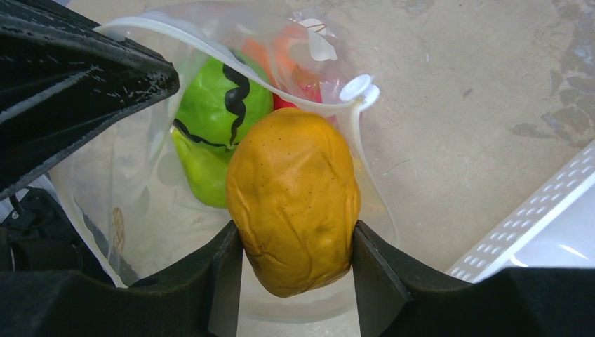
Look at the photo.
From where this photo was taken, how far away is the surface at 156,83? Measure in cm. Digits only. 11.7
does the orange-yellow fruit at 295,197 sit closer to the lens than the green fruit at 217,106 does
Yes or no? Yes
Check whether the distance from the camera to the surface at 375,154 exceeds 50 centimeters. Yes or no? No
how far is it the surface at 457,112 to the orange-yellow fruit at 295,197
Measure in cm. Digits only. 24.4
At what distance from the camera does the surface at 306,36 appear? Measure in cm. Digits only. 18.3
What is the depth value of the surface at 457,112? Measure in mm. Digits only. 297
